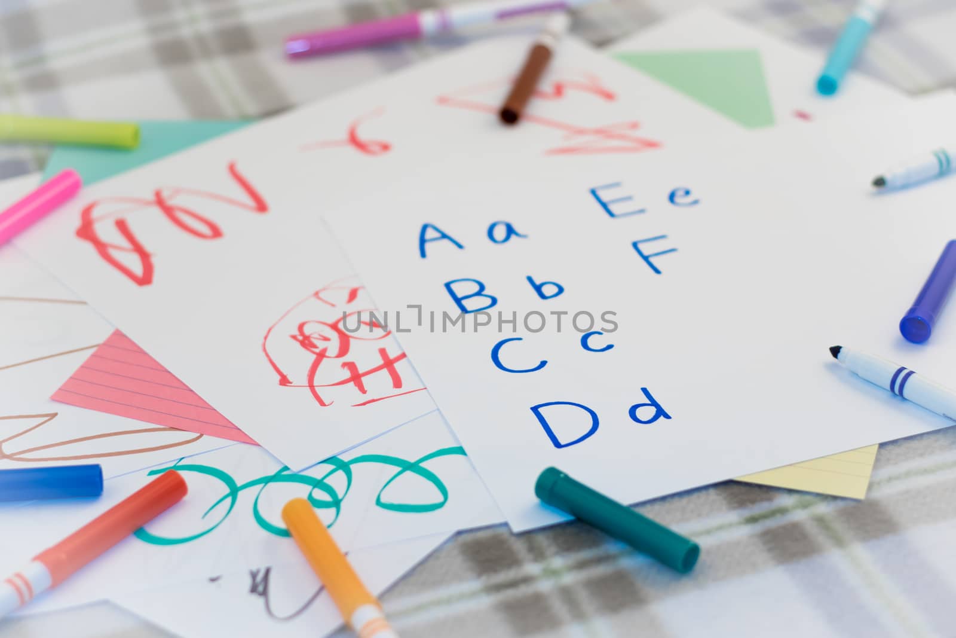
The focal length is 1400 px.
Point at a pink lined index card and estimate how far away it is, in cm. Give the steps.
Location: (141, 391)
Edge pixels: (77, 368), (253, 441)
Apparent size = sqrt((253 - 77)**2 + (441 - 368)**2) = 191 px
Physical size ~ 7.8 cm
Distance from the camera = focal length * physical size / apparent size = 1400 * 7.8 / 191 = 57.2 cm
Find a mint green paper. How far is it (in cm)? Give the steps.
Location: (138, 156)
Edge pixels: (43, 173), (250, 121)
Apparent size = sqrt((250 - 43)**2 + (173 - 121)**2) = 213 px
Physical size ~ 10.6 cm
Distance from the camera = focal length * physical size / apparent size = 1400 * 10.6 / 213 = 69.7 cm
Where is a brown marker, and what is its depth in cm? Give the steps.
Location: (533, 67)
Edge pixels: (505, 122), (563, 14)
Apparent size = sqrt((563 - 505)**2 + (122 - 14)**2) = 123 px
Physical size ~ 6.5 cm
Distance from the camera = focal length * physical size / apparent size = 1400 * 6.5 / 123 = 74.0 cm
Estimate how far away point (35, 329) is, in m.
0.601
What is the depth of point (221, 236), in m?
0.647
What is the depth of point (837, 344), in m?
0.580
